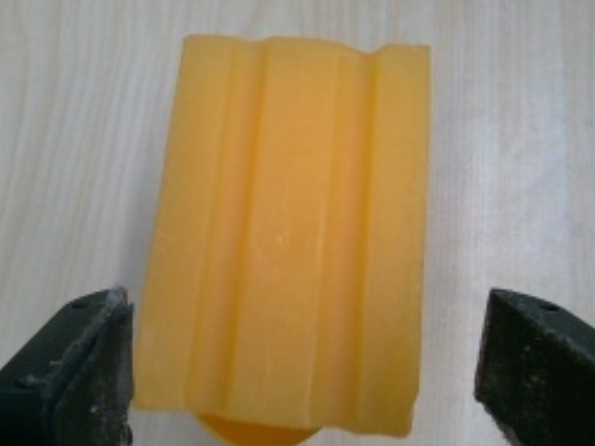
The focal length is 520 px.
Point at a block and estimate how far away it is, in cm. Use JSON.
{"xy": [287, 230], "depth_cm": 13.3}
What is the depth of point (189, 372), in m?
0.127
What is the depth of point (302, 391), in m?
0.124
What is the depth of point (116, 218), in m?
0.234
